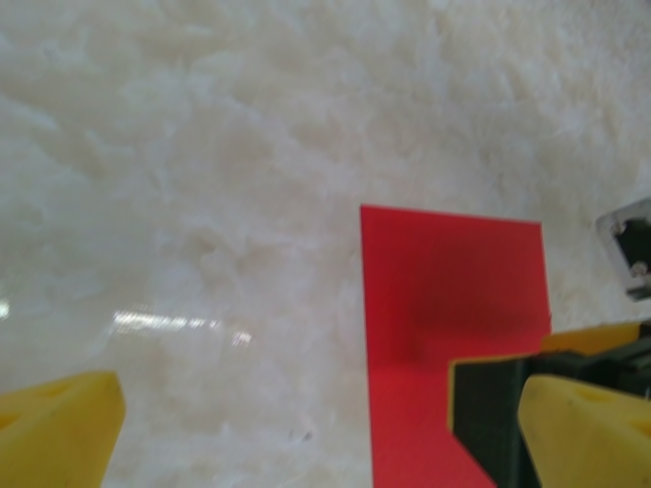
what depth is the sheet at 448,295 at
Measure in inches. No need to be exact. 11
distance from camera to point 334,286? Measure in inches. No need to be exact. 9
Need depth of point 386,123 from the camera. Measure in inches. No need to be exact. 10
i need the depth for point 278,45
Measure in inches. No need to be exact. 9
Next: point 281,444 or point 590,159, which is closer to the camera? point 281,444
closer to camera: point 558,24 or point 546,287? point 546,287
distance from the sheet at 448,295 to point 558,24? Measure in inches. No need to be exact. 13
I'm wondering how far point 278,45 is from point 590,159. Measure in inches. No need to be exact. 13
